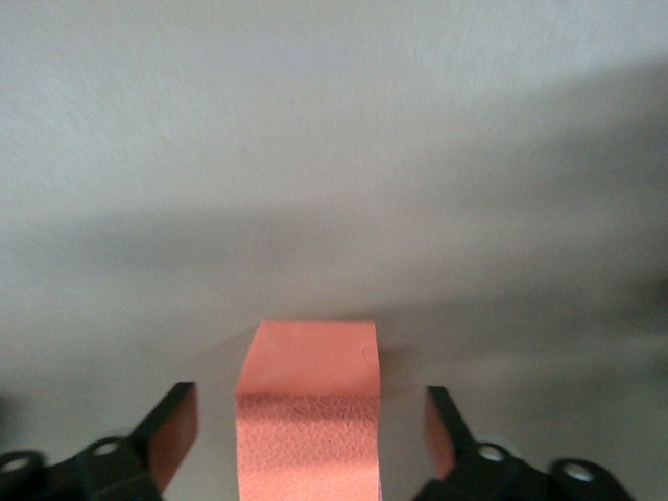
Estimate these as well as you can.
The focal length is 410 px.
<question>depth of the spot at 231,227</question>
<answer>approximately 19.6 centimeters</answer>
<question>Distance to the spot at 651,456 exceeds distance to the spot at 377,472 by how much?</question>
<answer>approximately 6.7 centimeters</answer>
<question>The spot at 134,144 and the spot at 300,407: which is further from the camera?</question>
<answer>the spot at 134,144</answer>
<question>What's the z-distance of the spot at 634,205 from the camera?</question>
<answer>approximately 18.6 centimeters</answer>
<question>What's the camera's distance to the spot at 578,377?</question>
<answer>approximately 21.2 centimeters</answer>
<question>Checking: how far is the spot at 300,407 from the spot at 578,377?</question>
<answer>approximately 15.4 centimeters</answer>
